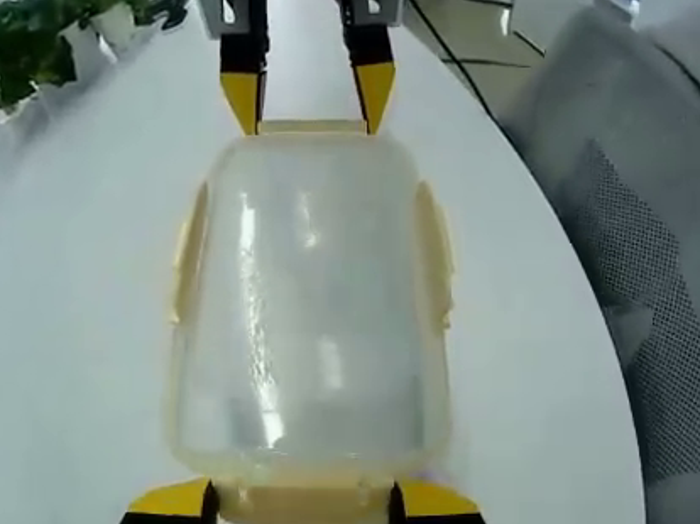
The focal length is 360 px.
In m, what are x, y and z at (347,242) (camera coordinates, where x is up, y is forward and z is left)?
(0.012, 0.213, 0.001)

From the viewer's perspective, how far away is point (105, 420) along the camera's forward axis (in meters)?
0.19

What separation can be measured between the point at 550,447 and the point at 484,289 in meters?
0.11

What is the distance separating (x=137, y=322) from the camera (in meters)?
0.23

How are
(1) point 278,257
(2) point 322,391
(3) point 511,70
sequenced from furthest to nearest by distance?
(3) point 511,70
(1) point 278,257
(2) point 322,391

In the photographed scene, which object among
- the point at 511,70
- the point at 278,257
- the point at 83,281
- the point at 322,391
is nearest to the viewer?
the point at 322,391

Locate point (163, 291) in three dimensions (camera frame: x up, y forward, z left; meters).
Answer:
(-0.018, 0.238, 0.136)

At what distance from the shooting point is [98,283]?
0.25m

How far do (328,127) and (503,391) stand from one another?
18.7 cm

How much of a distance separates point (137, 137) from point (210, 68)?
0.15 metres

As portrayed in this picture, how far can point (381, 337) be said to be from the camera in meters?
0.19

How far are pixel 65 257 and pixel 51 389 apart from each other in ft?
0.43

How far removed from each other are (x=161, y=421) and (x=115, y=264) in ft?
0.47

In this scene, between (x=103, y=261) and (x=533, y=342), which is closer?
(x=533, y=342)

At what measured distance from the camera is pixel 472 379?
20.0 centimetres

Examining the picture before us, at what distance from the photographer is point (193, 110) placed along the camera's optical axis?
1.173ft

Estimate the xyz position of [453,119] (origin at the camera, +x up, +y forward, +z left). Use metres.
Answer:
(0.143, 0.326, -0.103)

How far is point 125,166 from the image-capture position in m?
0.32

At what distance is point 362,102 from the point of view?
0.612 ft

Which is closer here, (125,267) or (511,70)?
(125,267)

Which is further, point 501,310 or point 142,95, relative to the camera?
point 142,95

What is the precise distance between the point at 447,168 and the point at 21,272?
1.427 ft

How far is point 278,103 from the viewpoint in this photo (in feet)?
1.14
